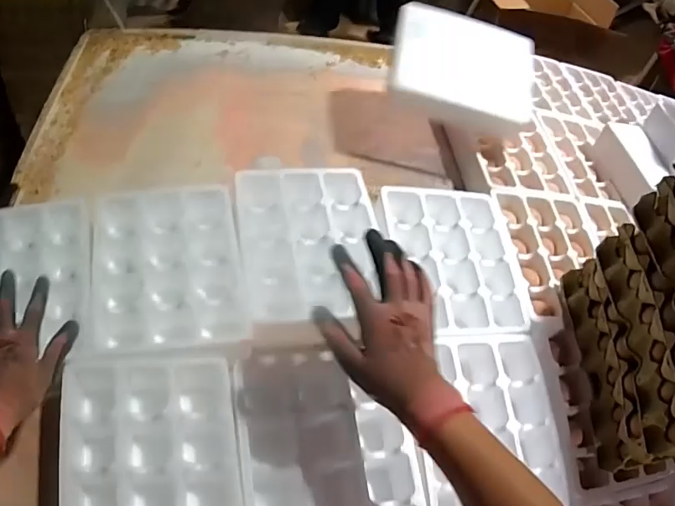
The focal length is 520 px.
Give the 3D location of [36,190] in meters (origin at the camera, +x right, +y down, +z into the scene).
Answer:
(-0.478, -0.100, 0.718)

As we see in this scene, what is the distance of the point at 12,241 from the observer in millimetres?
584

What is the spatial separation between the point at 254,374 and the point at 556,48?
210.6cm

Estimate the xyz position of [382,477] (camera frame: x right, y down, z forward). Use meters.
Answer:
(0.056, 0.258, 0.553)

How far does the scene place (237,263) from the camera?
635mm

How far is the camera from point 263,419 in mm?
527

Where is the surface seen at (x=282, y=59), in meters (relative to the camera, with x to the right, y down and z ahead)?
(-0.111, -0.413, 1.039)

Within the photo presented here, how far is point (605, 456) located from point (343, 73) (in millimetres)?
864

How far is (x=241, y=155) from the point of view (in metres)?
0.85

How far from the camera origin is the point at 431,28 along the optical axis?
790mm

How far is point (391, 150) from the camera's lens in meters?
0.93

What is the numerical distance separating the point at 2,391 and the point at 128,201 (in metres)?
0.34

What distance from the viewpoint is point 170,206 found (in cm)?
66.3

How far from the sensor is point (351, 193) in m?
0.74

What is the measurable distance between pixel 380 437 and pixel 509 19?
1795 mm

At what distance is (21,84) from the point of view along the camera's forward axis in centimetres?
124.1
